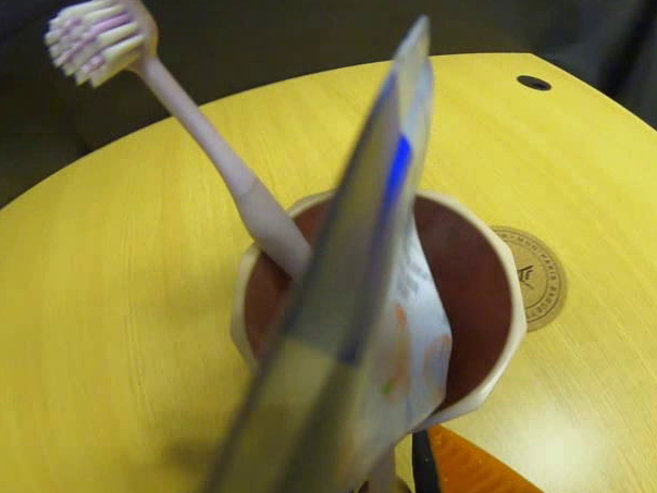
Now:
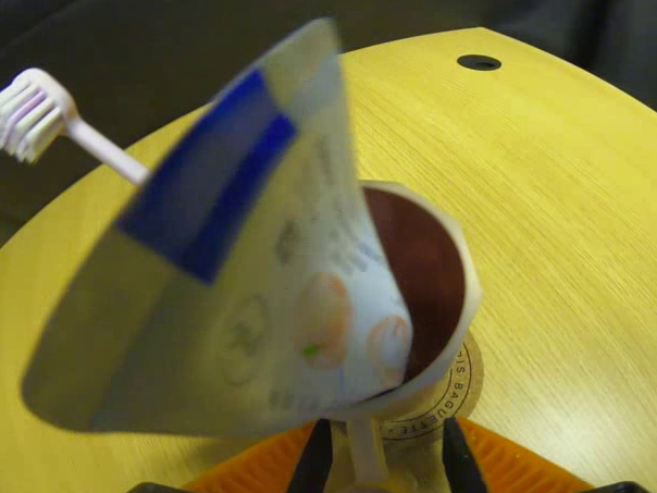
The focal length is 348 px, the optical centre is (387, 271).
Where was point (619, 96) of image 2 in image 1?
[643, 129]
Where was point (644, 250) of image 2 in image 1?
out of view
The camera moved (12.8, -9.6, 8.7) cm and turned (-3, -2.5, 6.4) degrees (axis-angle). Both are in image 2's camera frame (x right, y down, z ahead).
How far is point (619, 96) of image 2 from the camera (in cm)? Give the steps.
In image 1: (643, 129)
Lens distortion: too large to triangulate
Depth by eye ≈ 26.6 cm
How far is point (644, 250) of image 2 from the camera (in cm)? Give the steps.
In image 1: out of view, so can't triangulate
Depth by eye ≈ 17.8 cm
